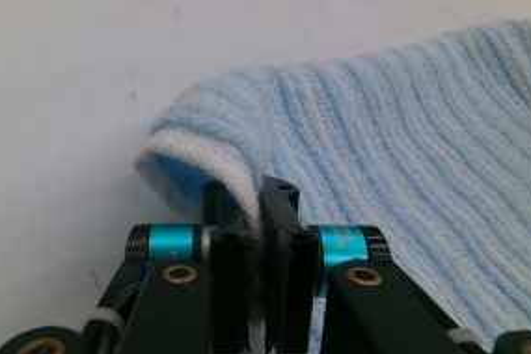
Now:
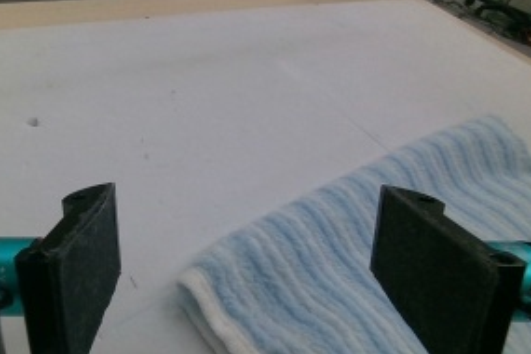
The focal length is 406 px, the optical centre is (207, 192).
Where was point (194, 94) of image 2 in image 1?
[206, 15]
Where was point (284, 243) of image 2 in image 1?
hidden
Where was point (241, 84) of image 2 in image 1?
[267, 8]
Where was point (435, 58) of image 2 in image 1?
out of view
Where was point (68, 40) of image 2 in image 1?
out of view
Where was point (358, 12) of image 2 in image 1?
out of view
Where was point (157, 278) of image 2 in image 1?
hidden
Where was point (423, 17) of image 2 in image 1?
out of view
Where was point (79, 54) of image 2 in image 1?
out of view
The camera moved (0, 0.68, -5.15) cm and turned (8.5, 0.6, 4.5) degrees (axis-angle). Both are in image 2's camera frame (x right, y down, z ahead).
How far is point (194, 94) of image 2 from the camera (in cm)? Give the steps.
Same point in image 1: (206, 15)
Lens distortion: small
With the camera's turn undone = (206, 15) rotated by (-8.5, -0.6, -4.5) degrees = (191, 83)
Disparity in y = 83 - 94 = -11 px
Pixels from centre = 83 - 192 = -109 px
Depth = (focal length * move down - pixels from centre * move ahead) / disparity = (406 * 0.68 - (-109) * (-5.15)) / (-11) = (276.08 - 561.35) / (-11) = -285.27 / (-11) = 25.9 cm
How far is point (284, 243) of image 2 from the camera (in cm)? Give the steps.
Same point in image 1: hidden, so can't triangulate
Depth by eye: about 18.0 cm
